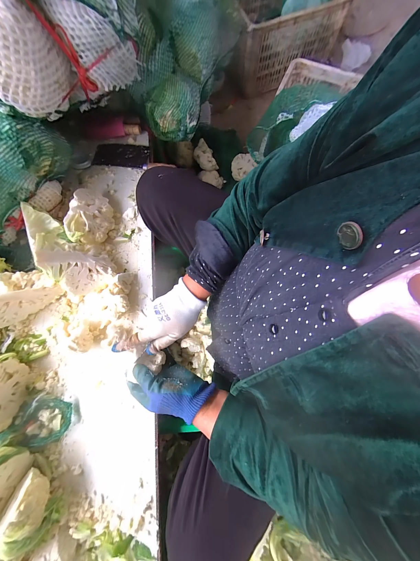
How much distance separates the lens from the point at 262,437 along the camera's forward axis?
0.301m

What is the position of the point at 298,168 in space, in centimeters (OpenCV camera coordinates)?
(10.7, -13.6, 24.2)

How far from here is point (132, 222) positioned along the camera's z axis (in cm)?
57.4

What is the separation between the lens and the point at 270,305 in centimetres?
23.6

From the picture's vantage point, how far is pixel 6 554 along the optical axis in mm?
345

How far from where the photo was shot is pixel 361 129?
170 mm

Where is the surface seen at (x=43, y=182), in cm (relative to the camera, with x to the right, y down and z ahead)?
(-42.0, -24.6, 50.0)

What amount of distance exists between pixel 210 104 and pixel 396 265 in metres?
1.379

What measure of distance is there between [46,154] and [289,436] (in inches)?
27.45

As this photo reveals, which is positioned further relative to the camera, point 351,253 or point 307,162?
point 307,162

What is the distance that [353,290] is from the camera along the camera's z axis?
0.574ft

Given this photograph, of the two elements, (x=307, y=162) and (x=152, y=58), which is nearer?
(x=307, y=162)

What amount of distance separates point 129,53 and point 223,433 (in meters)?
0.718

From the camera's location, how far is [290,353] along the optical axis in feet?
0.717

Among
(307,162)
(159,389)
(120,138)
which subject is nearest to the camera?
(307,162)

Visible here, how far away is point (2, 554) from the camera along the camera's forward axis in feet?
1.126

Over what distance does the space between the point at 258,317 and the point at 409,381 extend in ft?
0.458

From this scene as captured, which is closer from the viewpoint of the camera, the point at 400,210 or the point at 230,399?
the point at 400,210

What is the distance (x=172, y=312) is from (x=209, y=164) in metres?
0.719

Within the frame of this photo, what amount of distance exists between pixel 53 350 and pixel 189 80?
0.828m

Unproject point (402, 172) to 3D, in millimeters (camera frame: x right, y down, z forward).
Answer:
(143, -80, 147)

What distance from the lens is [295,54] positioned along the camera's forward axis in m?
1.201

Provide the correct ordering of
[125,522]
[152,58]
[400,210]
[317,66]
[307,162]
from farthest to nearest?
1. [317,66]
2. [152,58]
3. [125,522]
4. [307,162]
5. [400,210]
